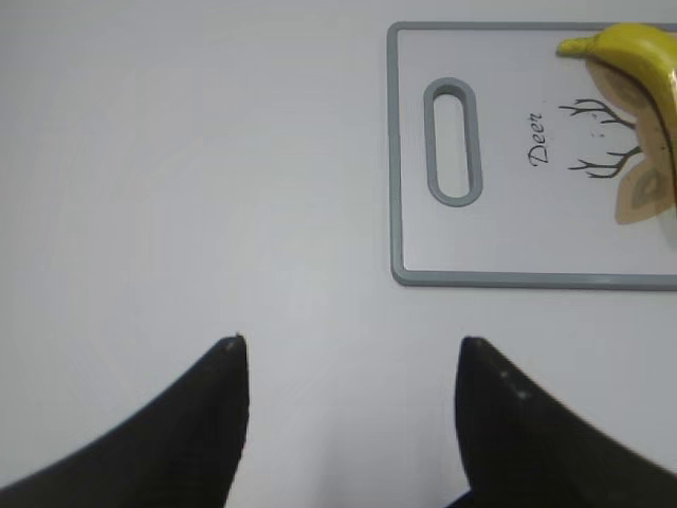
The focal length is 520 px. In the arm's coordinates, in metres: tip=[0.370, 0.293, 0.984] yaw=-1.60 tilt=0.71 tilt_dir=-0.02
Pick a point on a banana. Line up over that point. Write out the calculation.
Banana: pixel (640, 50)
Spot straight below the gripper: (344, 410)
Offset right in the picture ≈ 0.219 m
Offset up in the picture ≈ 0.262 m
Picture right, in the arm's axes = (cos(yaw), sin(yaw)) = (cos(-1.60), sin(-1.60)) = (-0.029, -1.000)
Picture up, in the arm's axes = (-sin(yaw), cos(yaw)) = (1.000, -0.029)
Move = offset right * picture right + offset up * picture up = 0.219 * (-0.029, -1.000) + 0.262 * (1.000, -0.029) = (0.256, -0.227) m
Target = tip + move = (0.370, 0.293) + (0.256, -0.227) = (0.626, 0.066) m
Distance to move = sqrt(0.256^2 + (-0.227)^2) = 0.342 m
Lined up already (within 0.02 m)? 0.342 >= 0.02, so no
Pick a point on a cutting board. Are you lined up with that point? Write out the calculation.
Cutting board: pixel (563, 203)
Spot straight below the gripper: (344, 410)
Offset right in the picture ≈ 0.156 m
Offset up in the picture ≈ 0.145 m
Picture right, in the arm's axes = (cos(yaw), sin(yaw)) = (cos(-1.60), sin(-1.60)) = (-0.029, -1.000)
Picture up, in the arm's axes = (-sin(yaw), cos(yaw)) = (1.000, -0.029)
Move = offset right * picture right + offset up * picture up = 0.156 * (-0.029, -1.000) + 0.145 * (1.000, -0.029) = (0.140, -0.160) m
Target = tip + move = (0.370, 0.293) + (0.140, -0.160) = (0.510, 0.133) m
Distance to move = sqrt(0.140^2 + (-0.160)^2) = 0.213 m
Lined up (within 0.02 m)? 0.213 >= 0.02, so no
